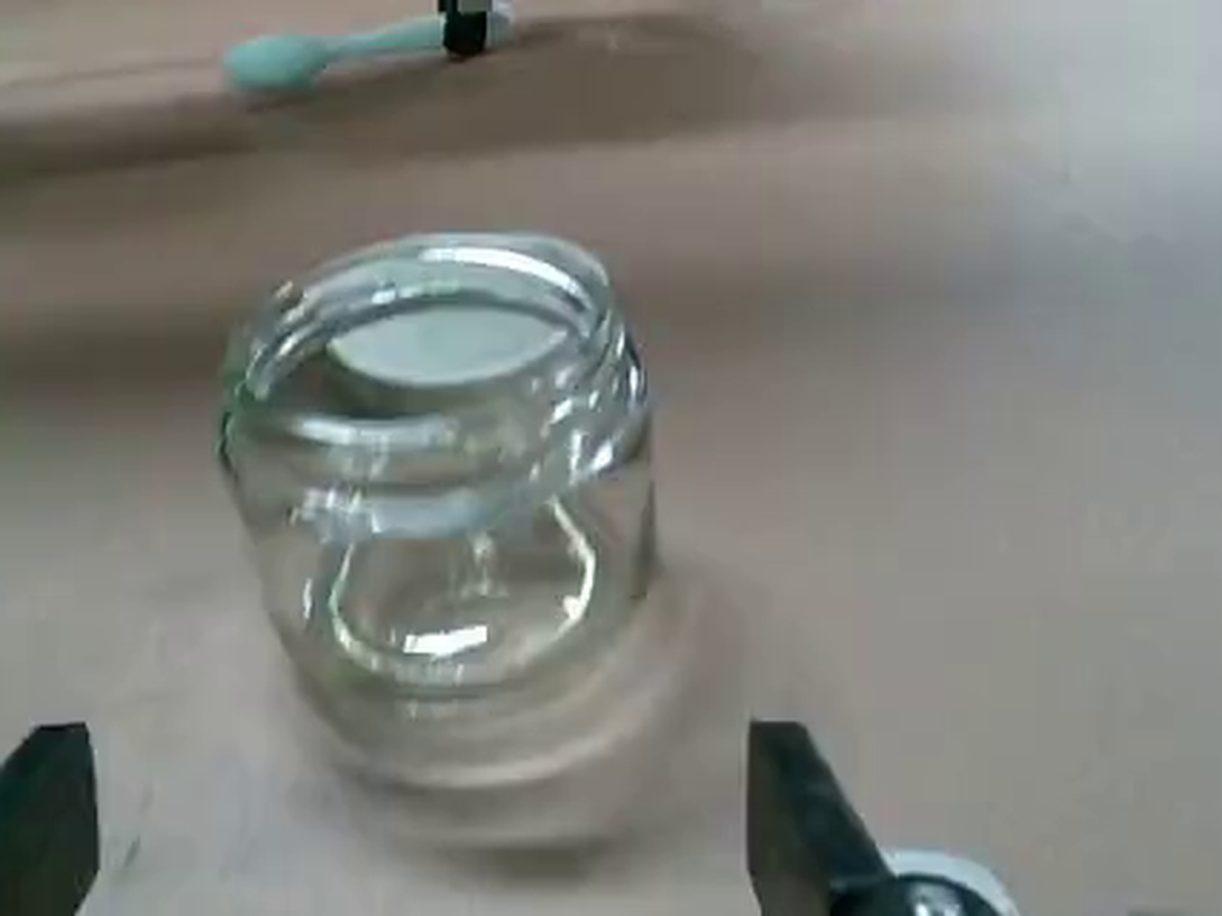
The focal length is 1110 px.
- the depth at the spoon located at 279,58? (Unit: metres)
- 0.64 metres
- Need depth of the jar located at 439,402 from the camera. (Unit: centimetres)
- 20 centimetres
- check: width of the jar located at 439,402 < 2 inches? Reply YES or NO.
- NO
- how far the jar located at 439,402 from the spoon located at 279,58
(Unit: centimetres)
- 48 centimetres
